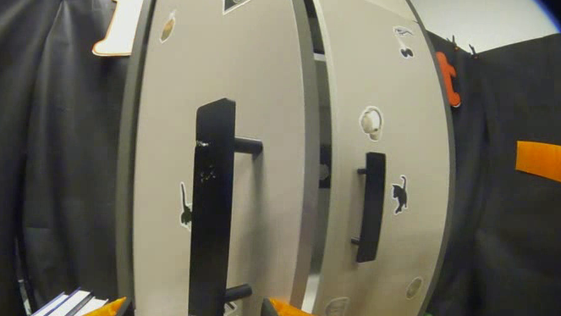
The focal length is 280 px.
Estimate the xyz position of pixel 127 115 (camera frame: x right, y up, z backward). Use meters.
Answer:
(-0.184, 0.064, -0.292)

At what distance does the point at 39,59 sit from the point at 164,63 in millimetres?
641

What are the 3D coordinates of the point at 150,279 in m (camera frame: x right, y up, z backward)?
(-0.136, -0.153, -0.242)

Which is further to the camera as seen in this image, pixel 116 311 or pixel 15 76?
pixel 15 76

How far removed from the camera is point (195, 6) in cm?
23.6

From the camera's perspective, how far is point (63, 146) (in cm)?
56.2

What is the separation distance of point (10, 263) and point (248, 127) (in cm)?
72.2

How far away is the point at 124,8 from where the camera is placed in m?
0.62

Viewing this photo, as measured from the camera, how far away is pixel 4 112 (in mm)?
385

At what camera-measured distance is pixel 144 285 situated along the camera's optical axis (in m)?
0.25

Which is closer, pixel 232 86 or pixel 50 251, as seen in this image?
pixel 232 86

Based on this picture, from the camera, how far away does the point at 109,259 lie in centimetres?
58.6

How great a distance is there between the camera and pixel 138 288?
0.864 ft

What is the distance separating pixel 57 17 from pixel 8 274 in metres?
0.94

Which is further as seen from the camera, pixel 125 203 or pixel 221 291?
pixel 125 203

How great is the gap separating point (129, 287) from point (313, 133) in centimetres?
31.4

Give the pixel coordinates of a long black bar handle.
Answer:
[211,214]

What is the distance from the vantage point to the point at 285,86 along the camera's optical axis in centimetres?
14.6
